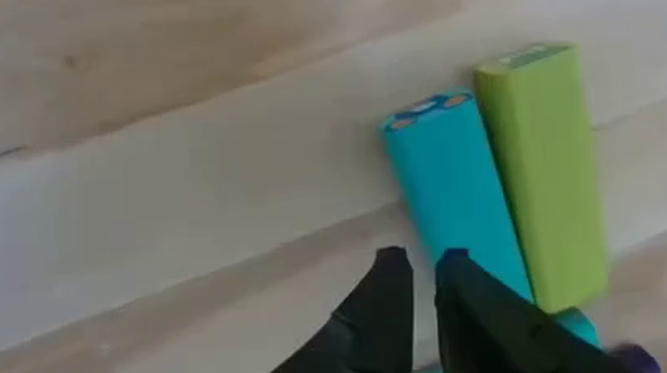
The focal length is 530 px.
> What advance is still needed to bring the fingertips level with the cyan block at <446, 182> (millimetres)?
31 millimetres
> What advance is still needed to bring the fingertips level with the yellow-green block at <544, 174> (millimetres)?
39 millimetres
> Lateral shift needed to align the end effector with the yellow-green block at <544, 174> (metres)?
0.035 metres right
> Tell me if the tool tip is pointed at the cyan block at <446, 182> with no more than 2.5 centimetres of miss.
Yes
